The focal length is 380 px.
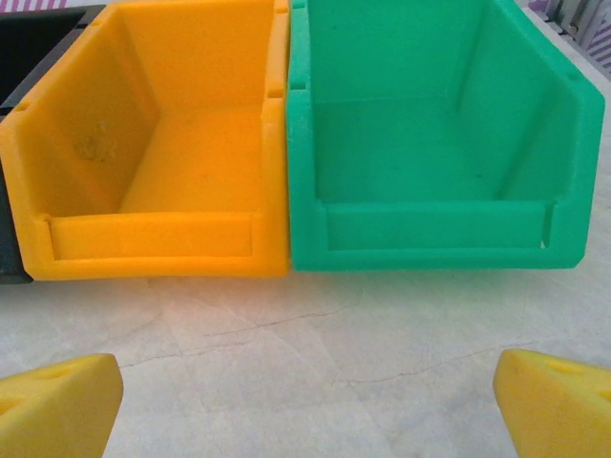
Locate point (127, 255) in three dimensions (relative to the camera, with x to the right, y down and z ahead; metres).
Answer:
(-0.077, 0.011, 0.165)

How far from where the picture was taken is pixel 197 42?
0.25 meters

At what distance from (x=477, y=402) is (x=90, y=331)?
0.18 m

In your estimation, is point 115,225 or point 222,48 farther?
point 222,48

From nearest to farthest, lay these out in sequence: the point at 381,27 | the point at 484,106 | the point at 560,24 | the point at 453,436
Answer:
the point at 453,436 → the point at 484,106 → the point at 381,27 → the point at 560,24

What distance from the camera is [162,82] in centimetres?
27.2

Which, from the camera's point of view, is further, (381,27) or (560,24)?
(560,24)

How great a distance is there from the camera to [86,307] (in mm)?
191

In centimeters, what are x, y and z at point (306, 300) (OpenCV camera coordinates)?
(0.3, 3.4, 18.4)

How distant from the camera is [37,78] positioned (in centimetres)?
18.4

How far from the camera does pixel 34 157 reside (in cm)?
16.3

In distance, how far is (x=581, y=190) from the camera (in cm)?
14.7

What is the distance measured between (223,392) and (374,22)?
24.0cm

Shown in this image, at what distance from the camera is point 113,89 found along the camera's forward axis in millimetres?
226

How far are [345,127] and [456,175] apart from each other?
0.08 meters

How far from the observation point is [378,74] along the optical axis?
0.27 m

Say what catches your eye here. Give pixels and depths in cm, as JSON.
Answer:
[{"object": "green bin", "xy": [430, 143], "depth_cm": 24.9}]

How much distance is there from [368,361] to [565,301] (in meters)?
0.10
